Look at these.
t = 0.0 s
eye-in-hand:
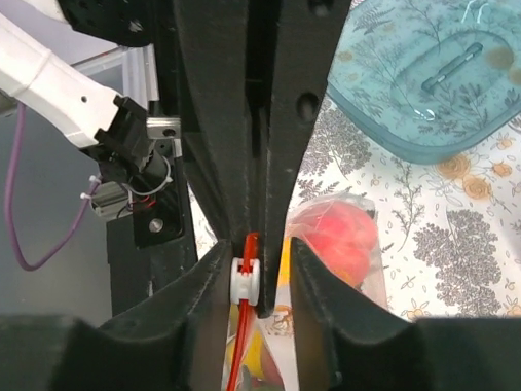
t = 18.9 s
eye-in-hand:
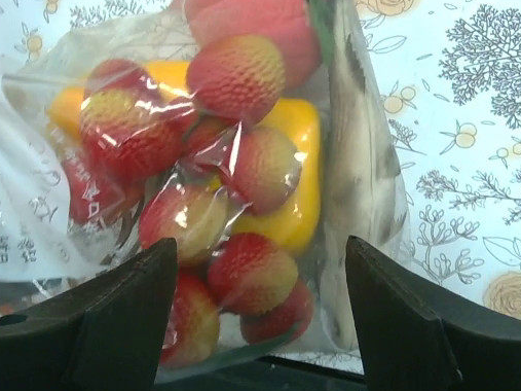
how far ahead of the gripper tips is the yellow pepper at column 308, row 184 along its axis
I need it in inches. ~1.4in
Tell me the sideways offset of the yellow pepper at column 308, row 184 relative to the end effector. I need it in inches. right by 0.8in
